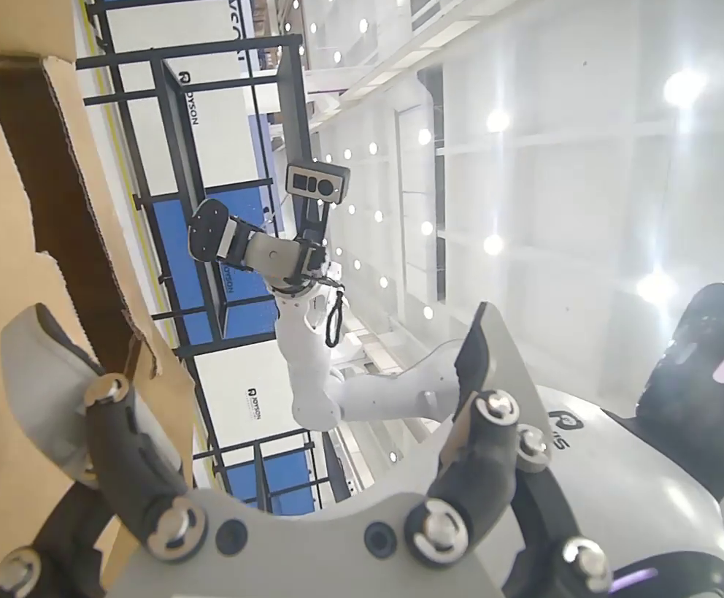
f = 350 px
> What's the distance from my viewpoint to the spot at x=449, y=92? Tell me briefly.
The distance between the lens and the spot at x=449, y=92 is 477.4 centimeters.
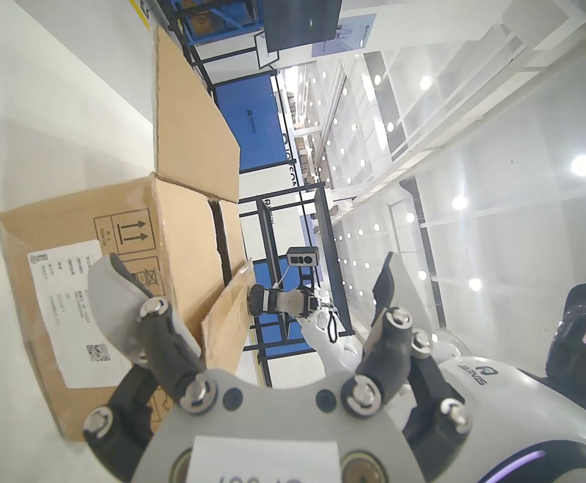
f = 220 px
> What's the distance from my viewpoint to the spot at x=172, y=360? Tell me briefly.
The distance between the lens and the spot at x=172, y=360 is 6.6 centimeters.
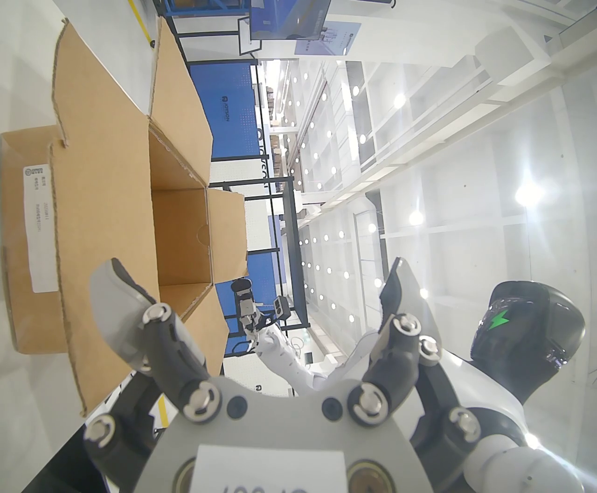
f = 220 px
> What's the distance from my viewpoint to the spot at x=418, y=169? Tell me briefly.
The distance between the lens and the spot at x=418, y=169 is 415.8 centimeters.
